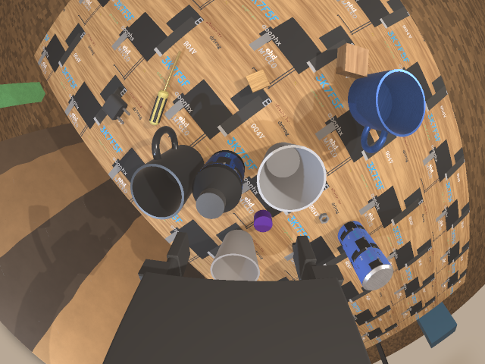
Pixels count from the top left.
Q1. What's the left-right, up-down, front-back correction to get the jaws on the bottle at x=219, y=184?
(A) 1.0 inches right / 0.7 inches up / 3.2 inches forward
(B) 1.0 inches left / 0.7 inches up / 3.2 inches forward
A1. B

Q2. Using the camera on the wrist, should the hand be nudged up or down to point right at the cup at x=236, y=264?
(A) up
(B) down
A2. B

Q3. How far would the fingers have to move in a straight line to touch the screwdriver at x=161, y=98?
(A) 5.6 inches
(B) 17.0 inches
(C) 29.6 inches
(D) 9.7 inches
A3. D

Q4. Looking at the image, is the block at x=258, y=81 situated on the gripper's left or right?
(A) right
(B) left
A4. A

Q5. Looking at the image, how far left or right of the fingertips is the cup at x=236, y=264 in inches?
A5. 0.5 inches left.

Q6. How far to the side of the end effector does the cylinder at x=263, y=221 lie?
(A) 1.2 inches left
(B) 1.2 inches right
A6. B

Q7. How much up or down, in tool terms, separates the jaws' aim from the block at x=258, y=81?
(A) 5.3 inches down
(B) 5.3 inches up
A7. B

Q8. How far do the fingertips need to slide left or right to match up with the nut at x=324, y=220?
(A) 5.7 inches left
(B) 5.7 inches right
A8. B

